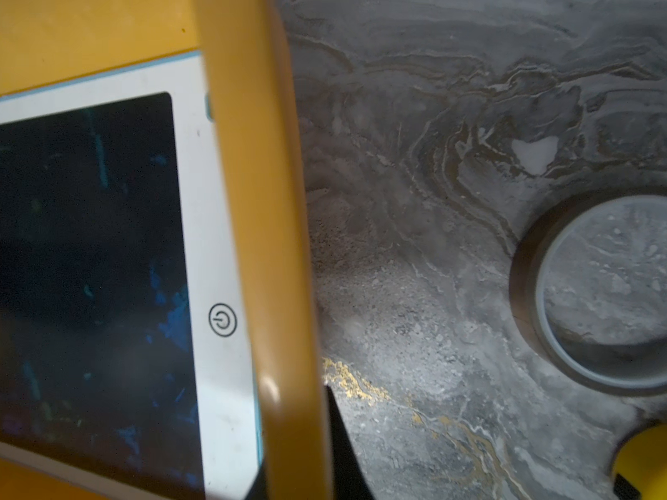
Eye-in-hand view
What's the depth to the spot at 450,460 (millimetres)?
169
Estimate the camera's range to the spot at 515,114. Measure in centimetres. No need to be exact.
15
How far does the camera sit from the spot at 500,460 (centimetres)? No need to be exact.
17
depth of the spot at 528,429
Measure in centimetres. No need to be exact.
17
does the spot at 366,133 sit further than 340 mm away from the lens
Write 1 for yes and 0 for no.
0
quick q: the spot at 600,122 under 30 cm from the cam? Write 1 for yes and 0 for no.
1
